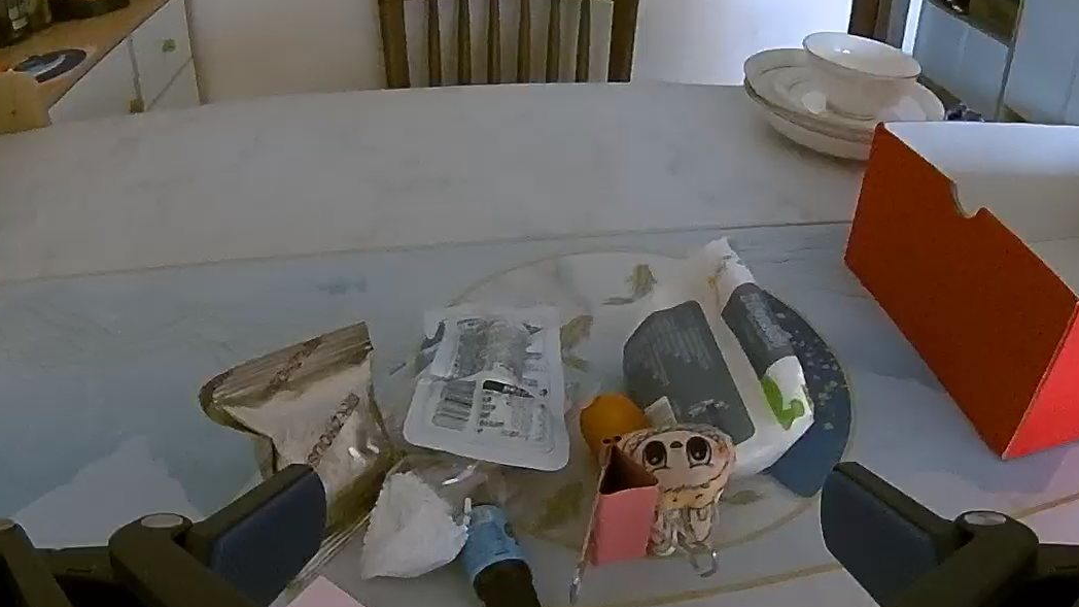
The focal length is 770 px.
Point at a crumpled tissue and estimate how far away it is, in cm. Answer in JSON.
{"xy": [409, 524], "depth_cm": 30.4}
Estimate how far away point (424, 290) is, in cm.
48.5
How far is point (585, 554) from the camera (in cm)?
31.9
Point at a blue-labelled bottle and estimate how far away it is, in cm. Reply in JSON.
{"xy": [503, 570], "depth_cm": 29.3}
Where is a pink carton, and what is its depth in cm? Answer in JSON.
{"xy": [625, 508], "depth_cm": 30.1}
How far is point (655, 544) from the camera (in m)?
0.33
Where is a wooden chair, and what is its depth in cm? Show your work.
Pixel: (509, 19)
Edges: (376, 21), (639, 12)
Apparent size = √((639 − 376)² + (21 − 12)²) = 263 px
Real size ≈ 45.1 cm
Depth = focal length × real size / apparent size = 770 × 45.1 / 263 = 132.0 cm
